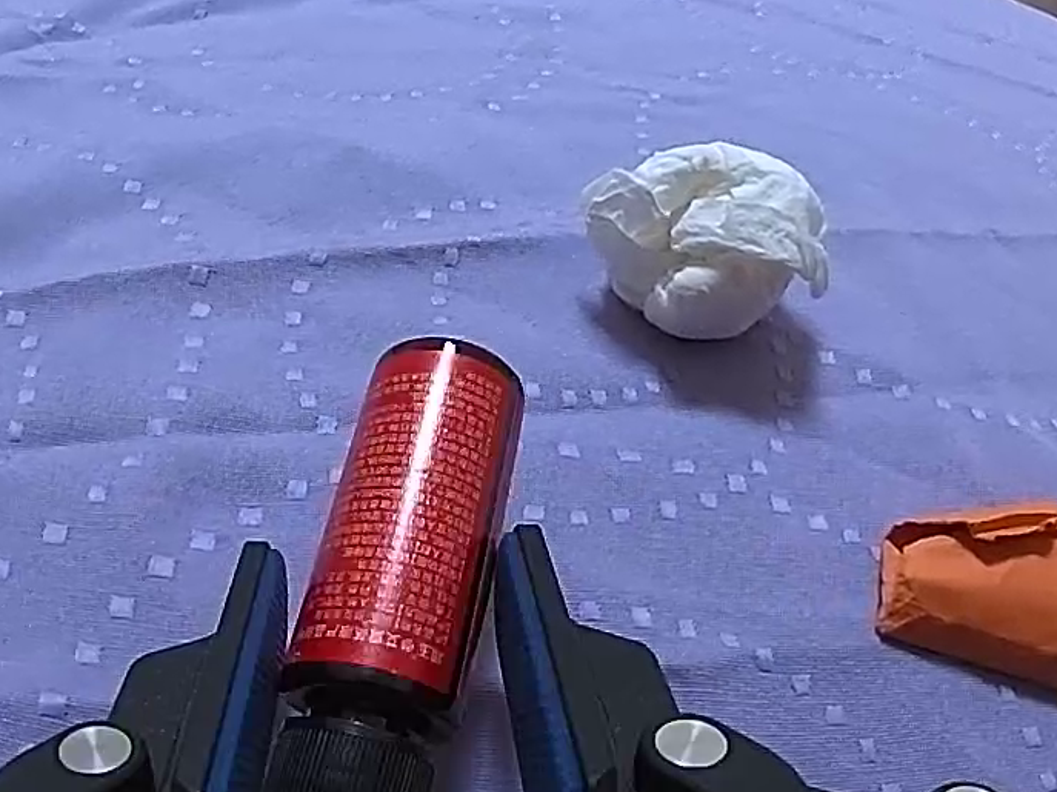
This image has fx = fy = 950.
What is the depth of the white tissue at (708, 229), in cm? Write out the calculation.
True size ~ 3.7 cm
Edges: (676, 148), (747, 328)
Apparent size = sqrt((747 - 676)**2 + (328 - 148)**2) = 193 px
Depth = focal length * true size / apparent size = 950 * 3.7 / 193 = 18.2 cm
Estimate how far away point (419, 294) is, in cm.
19.4
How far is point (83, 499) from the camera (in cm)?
15.2
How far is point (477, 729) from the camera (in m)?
0.13
